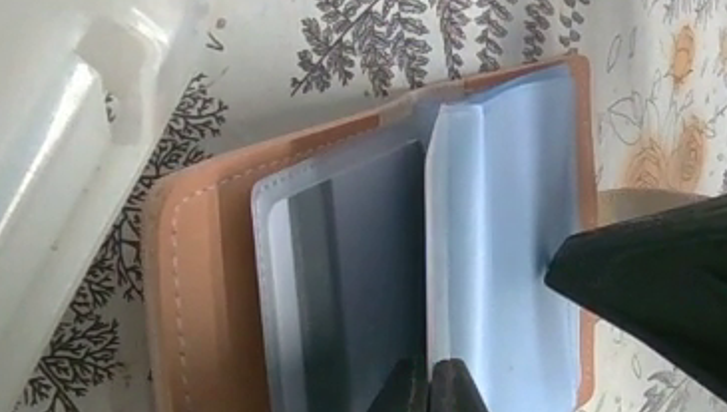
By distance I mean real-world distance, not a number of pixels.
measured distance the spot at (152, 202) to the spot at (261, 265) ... 0.7 in
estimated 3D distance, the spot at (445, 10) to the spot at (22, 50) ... 4.9 in
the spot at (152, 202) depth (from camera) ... 4.5 in
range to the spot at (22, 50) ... 2.9 in
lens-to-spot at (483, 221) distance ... 7.1 in
